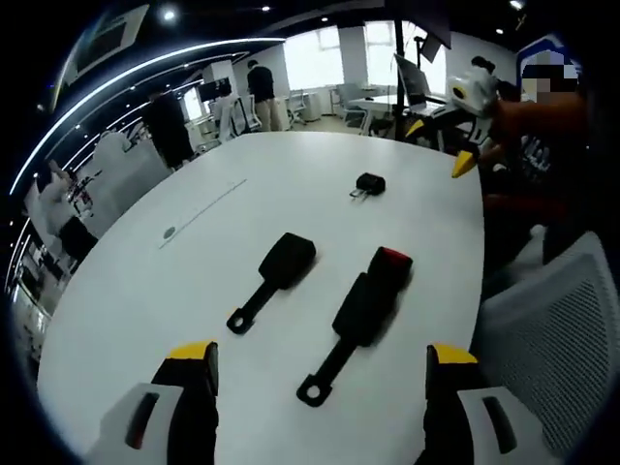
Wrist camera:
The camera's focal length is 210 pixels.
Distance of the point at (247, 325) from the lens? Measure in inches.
8.9
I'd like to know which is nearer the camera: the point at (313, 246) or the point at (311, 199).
point at (313, 246)
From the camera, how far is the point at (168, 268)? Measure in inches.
12.2
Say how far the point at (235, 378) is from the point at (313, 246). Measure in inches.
7.8
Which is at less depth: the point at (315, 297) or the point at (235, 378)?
point at (235, 378)
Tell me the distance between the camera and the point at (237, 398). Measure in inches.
6.5
